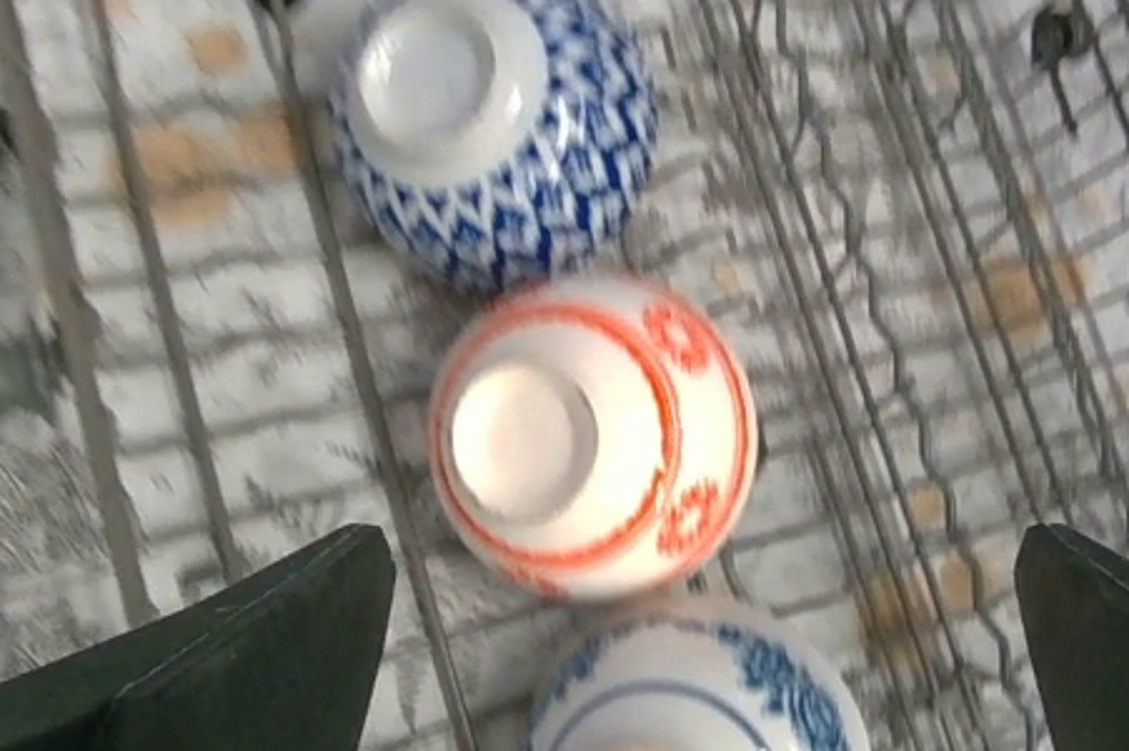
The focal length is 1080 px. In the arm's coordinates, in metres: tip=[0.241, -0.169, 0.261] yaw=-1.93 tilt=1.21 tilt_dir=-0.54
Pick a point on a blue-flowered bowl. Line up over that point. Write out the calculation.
Blue-flowered bowl: at (489, 93)
Where the gripper would land: (399, 648)
Offset right in the image ≈ -0.005 m (as if seen from straight overhead; perspective puts the point's pixel right of the landing spot)
Offset up in the image ≈ 0.157 m
Image right, in the arm's axes = (cos(yaw), sin(yaw)) = (cos(-1.93), sin(-1.93)) = (-0.352, -0.936)
Image up, in the arm's axes = (-sin(yaw), cos(yaw)) = (0.936, -0.352)
Move = offset right × image right + offset up × image up = -0.005 × (-0.352, -0.936) + 0.157 × (0.936, -0.352) = (0.149, -0.051) m
Goal = tip + move = (0.241, -0.169) + (0.149, -0.051) = (0.390, -0.220) m
Distance to move = √(0.149² + (-0.051)²) = 0.157 m
Already lined up (within 0.02 m)? 0.157 ≥ 0.02, so no
